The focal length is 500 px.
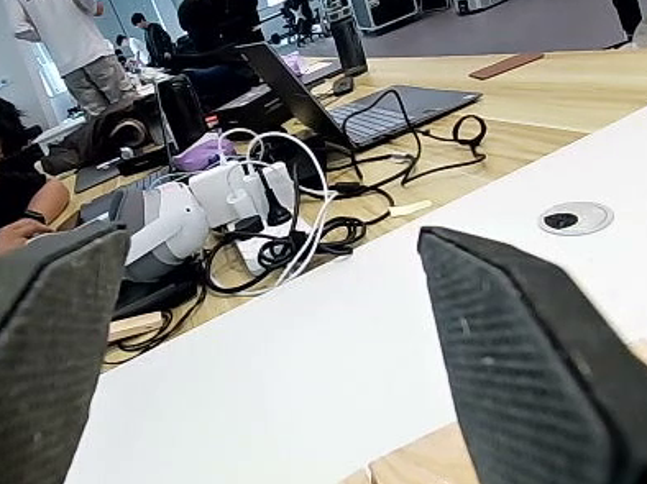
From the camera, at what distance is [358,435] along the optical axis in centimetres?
34.2

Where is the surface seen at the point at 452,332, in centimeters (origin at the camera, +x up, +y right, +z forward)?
(-1.5, 2.2, 8.9)

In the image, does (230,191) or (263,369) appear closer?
(263,369)

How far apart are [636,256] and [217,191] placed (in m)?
0.455

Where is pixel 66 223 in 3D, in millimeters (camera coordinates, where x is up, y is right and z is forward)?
(42, -598, 1104)

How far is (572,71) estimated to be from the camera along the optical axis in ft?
2.905

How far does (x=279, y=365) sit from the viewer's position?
42.9 centimetres

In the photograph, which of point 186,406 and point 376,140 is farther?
point 376,140

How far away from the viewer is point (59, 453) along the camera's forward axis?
0.072 m

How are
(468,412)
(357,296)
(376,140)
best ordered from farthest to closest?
(376,140), (357,296), (468,412)

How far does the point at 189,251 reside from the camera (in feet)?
1.924

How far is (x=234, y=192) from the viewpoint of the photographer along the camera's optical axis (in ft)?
2.113

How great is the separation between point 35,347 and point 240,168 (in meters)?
0.609

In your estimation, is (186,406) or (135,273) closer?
(186,406)

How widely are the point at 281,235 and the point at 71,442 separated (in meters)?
0.534

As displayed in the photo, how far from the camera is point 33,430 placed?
0.064m

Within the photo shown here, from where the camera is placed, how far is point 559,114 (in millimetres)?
738

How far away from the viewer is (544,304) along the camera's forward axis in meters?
0.066

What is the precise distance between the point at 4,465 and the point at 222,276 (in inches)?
22.34

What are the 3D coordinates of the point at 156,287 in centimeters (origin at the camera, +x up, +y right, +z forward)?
(-5.5, -20.1, 58.3)

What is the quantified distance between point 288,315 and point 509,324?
16.91 inches

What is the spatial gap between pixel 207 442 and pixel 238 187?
349mm

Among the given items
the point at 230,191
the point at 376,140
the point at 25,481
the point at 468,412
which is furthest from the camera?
the point at 376,140
